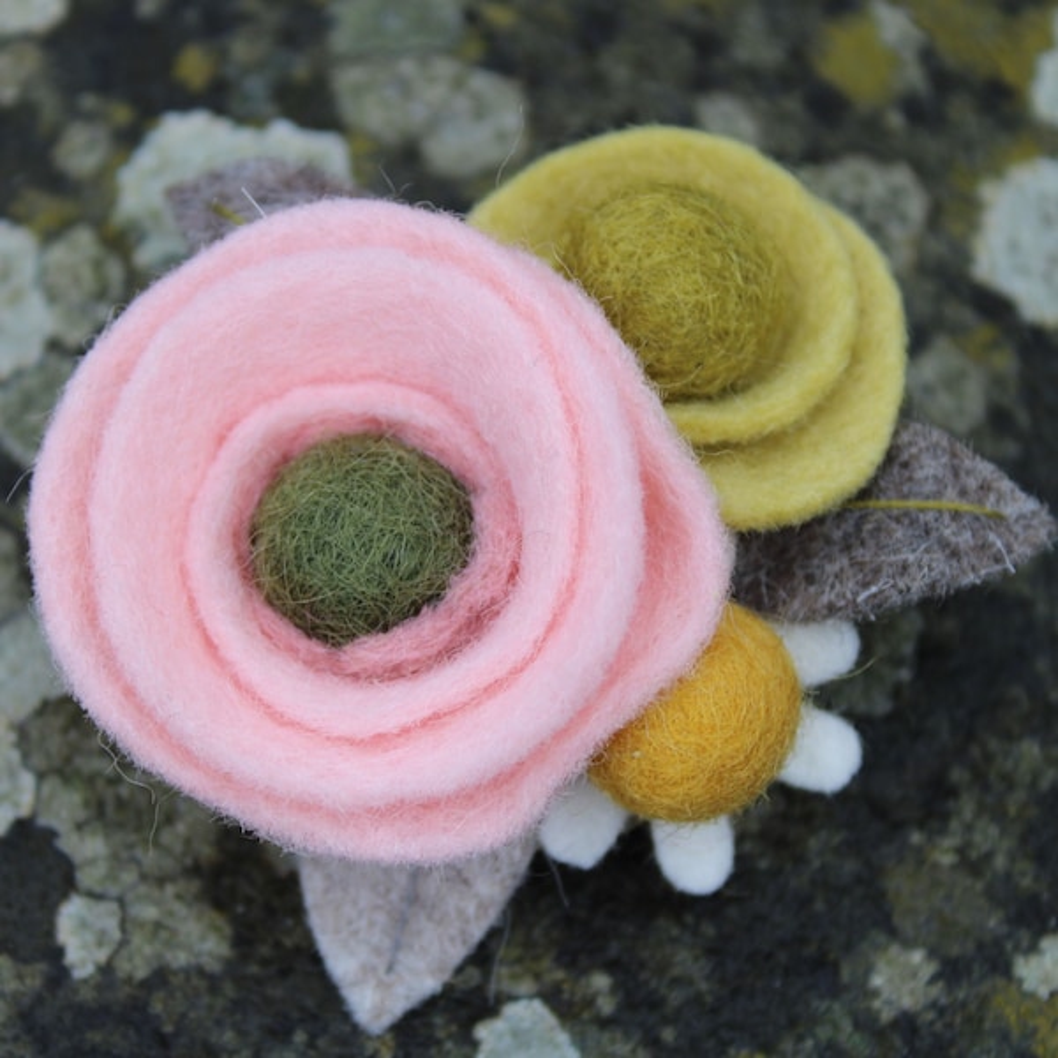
Prompt: Report the depth value at the handmade felt flower located at (461, 558). Use metres.
Response: 0.130 m.

Prompt: Of the two, the surface at (99, 551) and the surface at (1002, 679), which one is farther back?
Response: The surface at (1002, 679).

Prompt: Is the surface at (43, 752) more remote from the camera than the olive green felt ball located at (683, 288)?
Response: Yes.

Prompt: In this picture, how far from the camera is the surface at (240, 907) in metres?
Response: 0.156 m.

